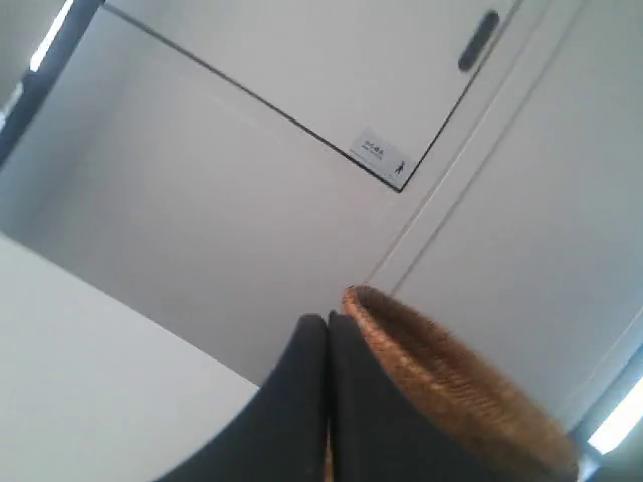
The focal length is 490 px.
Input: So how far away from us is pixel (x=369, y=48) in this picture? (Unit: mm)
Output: I'd say 1092 millimetres.
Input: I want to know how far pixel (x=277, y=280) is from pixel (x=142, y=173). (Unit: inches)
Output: Looks like 14.3 inches.
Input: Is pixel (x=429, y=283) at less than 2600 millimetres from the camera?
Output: Yes.
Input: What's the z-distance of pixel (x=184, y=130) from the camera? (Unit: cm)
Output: It's about 103.7 centimetres away.
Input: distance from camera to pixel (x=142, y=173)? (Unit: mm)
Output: Estimated at 1032 millimetres.
